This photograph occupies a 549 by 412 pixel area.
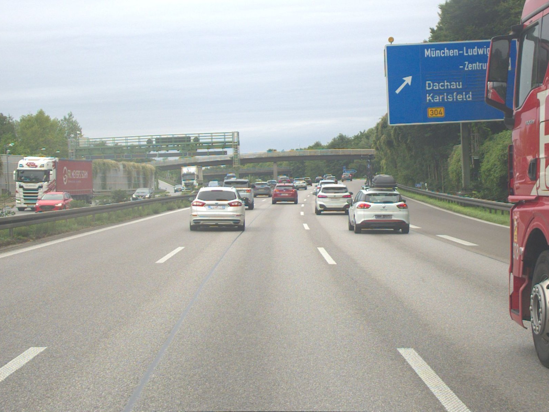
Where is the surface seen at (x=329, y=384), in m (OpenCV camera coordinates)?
(0.43, 1.39, 9.22)

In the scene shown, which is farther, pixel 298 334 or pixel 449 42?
pixel 449 42

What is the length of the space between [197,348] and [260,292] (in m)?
5.85

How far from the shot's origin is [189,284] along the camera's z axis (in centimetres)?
1838

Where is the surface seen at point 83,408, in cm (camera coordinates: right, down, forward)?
(-132, 139, 814)

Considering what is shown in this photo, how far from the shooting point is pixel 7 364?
10.1m

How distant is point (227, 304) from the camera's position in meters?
15.3

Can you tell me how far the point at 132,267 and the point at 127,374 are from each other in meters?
12.3

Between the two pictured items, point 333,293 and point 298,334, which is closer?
point 298,334

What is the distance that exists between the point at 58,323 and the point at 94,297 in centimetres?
315

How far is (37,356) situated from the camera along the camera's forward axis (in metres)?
10.4

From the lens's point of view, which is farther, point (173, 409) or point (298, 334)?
point (298, 334)

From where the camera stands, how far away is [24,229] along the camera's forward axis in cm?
3070

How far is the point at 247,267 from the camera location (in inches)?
874

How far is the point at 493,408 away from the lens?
27.0 ft

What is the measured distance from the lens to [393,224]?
1400 inches

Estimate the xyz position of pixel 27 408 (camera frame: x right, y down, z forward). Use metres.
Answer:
(-1.71, 1.39, 8.12)

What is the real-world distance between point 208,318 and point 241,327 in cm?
81

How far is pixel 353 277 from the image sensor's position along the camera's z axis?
65.0 feet

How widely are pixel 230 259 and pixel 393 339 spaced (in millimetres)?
12832

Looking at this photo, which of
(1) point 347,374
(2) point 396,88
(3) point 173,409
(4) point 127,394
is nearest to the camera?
(3) point 173,409

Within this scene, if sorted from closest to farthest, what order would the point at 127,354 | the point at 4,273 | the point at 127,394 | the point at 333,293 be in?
the point at 127,394, the point at 127,354, the point at 333,293, the point at 4,273

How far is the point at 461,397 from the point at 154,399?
2286mm
